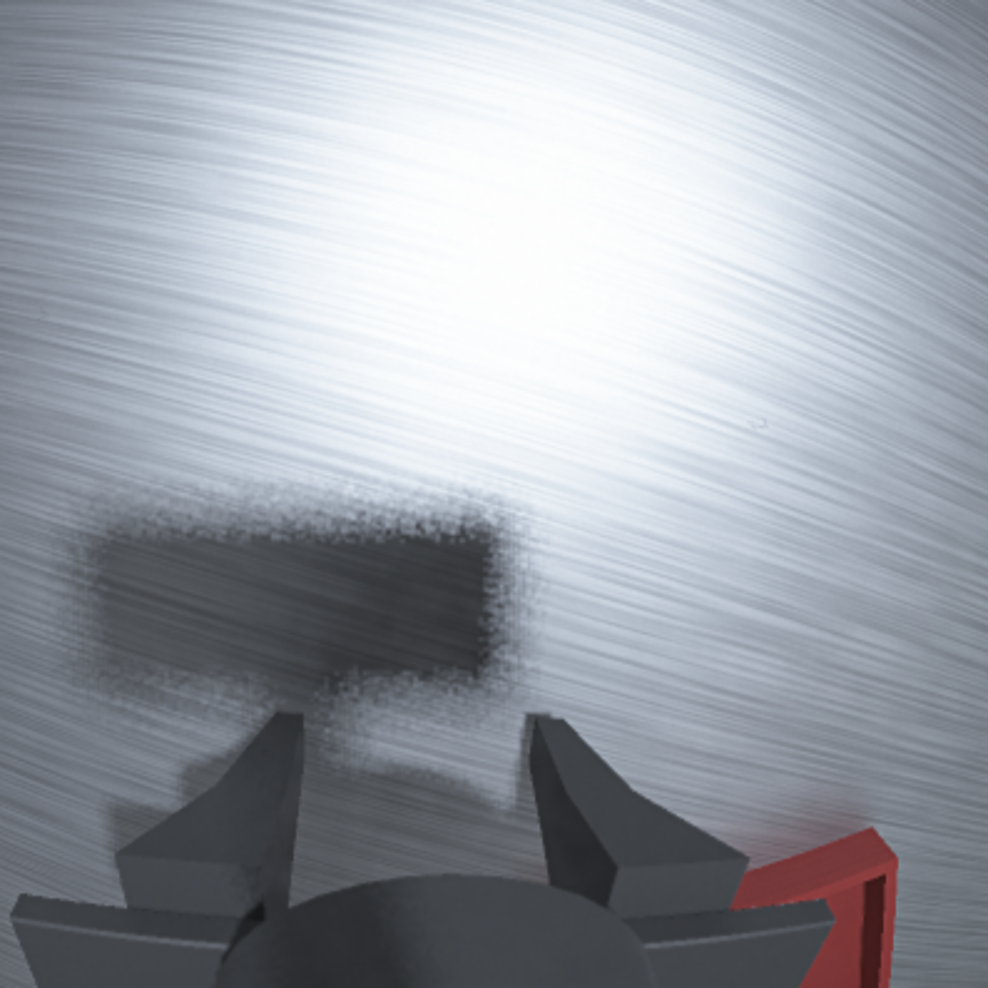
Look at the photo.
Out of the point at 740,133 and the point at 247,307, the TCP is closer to the point at 247,307.
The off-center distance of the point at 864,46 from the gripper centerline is 0.104 m to the right.
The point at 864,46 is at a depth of 0.133 m.
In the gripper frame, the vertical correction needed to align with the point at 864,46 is 0.159 m up.
